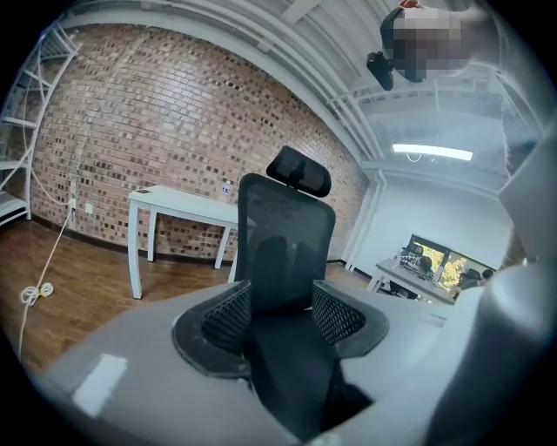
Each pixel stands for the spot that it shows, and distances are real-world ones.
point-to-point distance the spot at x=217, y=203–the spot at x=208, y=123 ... 0.77 m
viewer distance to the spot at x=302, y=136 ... 1.57 m
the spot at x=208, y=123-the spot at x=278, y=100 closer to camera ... the spot at x=208, y=123
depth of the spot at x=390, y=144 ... 1.98 m
